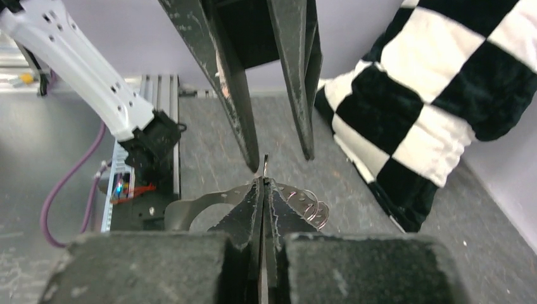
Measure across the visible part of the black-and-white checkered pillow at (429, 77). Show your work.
Physical size ≈ 30.8 cm
Endpoints: (382, 34), (496, 138)
Size in pixels = √((496 - 382)² + (138 - 34)²) = 154 px
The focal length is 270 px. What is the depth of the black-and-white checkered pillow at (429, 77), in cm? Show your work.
Distance from the camera = focal length · physical size / size in pixels = 270 · 30.8 / 154 = 54.0 cm
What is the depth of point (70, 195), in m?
0.486
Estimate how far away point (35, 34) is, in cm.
30.6
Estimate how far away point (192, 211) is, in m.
0.214
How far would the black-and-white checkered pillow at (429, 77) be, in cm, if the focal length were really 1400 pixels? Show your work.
Distance from the camera = focal length · physical size / size in pixels = 1400 · 30.8 / 154 = 280.0 cm
